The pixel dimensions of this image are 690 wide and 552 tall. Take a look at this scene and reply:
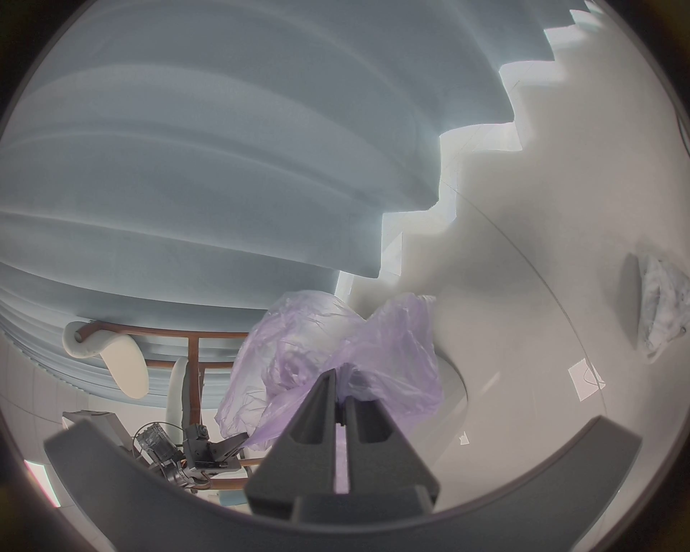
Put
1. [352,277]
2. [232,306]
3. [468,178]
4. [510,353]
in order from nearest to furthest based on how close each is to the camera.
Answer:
[510,353] < [468,178] < [232,306] < [352,277]

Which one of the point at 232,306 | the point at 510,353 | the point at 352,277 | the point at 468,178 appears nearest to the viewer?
the point at 510,353

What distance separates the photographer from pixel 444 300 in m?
0.288

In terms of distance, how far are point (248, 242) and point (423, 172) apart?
0.851ft

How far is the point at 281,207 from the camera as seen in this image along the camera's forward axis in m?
0.257

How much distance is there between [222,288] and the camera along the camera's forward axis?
351 millimetres

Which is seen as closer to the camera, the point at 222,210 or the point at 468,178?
the point at 222,210

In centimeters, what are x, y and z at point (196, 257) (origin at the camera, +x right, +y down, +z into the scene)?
(-29.1, -3.9, 30.7)

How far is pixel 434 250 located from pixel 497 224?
0.379 feet

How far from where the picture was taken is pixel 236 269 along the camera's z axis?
1.176 ft

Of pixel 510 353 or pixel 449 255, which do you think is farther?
pixel 449 255

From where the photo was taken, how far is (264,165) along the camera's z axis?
229mm

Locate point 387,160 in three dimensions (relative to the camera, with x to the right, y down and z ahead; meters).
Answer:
(0.051, -0.137, 0.195)

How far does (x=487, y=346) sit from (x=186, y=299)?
54.3 centimetres

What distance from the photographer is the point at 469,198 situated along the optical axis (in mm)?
263

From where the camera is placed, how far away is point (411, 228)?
0.355 metres

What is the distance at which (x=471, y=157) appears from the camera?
0.839ft

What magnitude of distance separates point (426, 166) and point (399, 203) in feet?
0.238

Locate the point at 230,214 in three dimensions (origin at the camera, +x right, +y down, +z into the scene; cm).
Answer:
(-15.0, -8.3, 21.5)

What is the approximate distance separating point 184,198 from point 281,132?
0.149 m

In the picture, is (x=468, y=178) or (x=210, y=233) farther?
(x=468, y=178)

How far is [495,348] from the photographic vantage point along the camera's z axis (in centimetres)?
20.9

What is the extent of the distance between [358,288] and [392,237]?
0.480 feet
